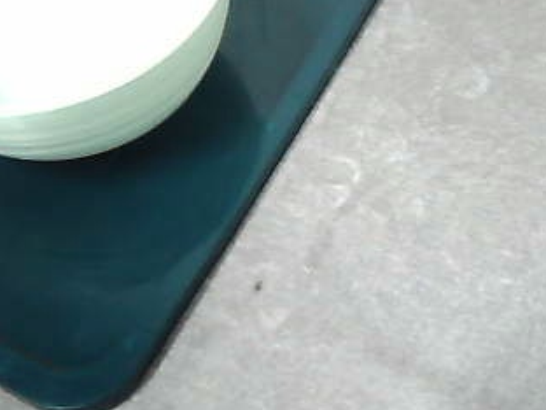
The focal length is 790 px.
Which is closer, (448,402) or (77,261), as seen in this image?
(448,402)

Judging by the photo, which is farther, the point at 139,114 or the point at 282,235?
the point at 282,235

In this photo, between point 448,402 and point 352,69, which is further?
point 352,69

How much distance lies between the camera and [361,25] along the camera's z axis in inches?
13.10

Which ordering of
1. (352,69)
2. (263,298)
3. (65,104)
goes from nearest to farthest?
(65,104)
(263,298)
(352,69)

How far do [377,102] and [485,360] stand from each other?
0.365 feet

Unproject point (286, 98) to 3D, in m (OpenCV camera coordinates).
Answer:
(0.005, -0.040, 0.308)

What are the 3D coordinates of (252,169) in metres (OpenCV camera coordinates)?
(-0.007, -0.013, 0.294)

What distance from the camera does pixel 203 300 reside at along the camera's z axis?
272mm

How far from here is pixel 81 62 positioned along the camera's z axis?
1.071 ft

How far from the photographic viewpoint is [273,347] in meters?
0.260

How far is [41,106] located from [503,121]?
0.545 ft

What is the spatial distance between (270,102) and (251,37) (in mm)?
36

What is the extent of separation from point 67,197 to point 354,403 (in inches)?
5.20

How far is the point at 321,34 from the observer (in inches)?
12.80

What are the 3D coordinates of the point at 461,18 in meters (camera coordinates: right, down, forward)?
(0.076, -0.074, 0.331)

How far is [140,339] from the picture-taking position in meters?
0.257

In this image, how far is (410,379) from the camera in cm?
25.0

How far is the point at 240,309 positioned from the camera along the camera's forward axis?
268 millimetres

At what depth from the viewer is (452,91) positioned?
1.020 ft

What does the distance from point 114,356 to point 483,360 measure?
0.119m

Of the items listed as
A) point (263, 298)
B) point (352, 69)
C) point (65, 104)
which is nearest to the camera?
point (65, 104)

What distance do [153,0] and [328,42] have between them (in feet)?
0.233
